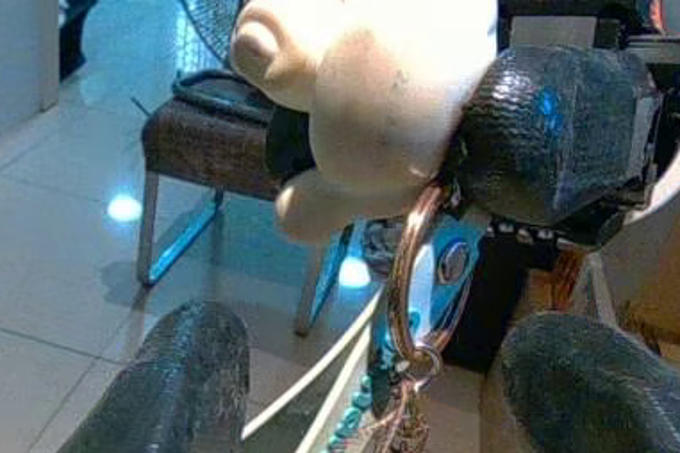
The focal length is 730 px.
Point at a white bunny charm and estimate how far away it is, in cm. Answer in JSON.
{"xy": [389, 98], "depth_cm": 10.7}
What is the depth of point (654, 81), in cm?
14.2
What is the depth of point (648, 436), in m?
0.069
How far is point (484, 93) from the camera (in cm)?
10.6
